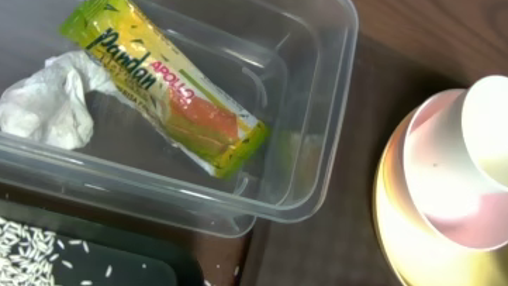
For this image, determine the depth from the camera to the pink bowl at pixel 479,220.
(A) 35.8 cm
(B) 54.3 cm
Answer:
(A) 35.8 cm
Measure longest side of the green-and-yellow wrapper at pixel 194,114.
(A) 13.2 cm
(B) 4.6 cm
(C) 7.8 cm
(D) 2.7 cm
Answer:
(A) 13.2 cm
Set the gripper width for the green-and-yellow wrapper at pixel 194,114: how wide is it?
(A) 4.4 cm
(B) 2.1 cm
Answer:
(A) 4.4 cm
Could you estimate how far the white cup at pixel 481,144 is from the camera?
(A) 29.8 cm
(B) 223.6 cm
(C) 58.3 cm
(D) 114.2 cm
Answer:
(A) 29.8 cm
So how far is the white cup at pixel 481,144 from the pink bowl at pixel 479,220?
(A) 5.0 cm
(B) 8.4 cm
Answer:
(B) 8.4 cm
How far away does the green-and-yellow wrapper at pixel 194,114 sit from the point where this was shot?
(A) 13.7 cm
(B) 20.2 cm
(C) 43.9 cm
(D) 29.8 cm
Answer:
(D) 29.8 cm
